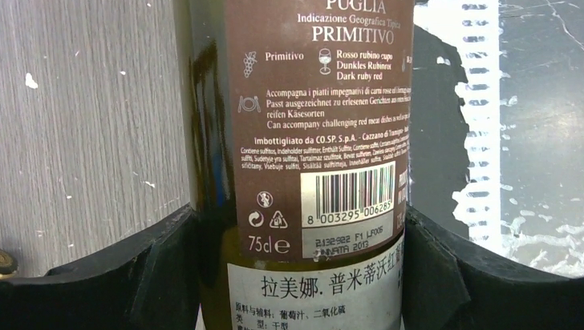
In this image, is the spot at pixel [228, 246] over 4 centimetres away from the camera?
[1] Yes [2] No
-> 1
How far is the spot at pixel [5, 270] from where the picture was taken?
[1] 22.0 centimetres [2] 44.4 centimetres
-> 1
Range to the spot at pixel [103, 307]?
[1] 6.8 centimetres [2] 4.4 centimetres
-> 1
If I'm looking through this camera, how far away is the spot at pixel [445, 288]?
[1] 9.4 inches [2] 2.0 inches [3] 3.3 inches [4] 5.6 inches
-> 3
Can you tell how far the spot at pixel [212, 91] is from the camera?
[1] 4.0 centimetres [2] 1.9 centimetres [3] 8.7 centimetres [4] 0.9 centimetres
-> 3
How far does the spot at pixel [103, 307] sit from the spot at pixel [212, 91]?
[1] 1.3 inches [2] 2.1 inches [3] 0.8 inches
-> 2
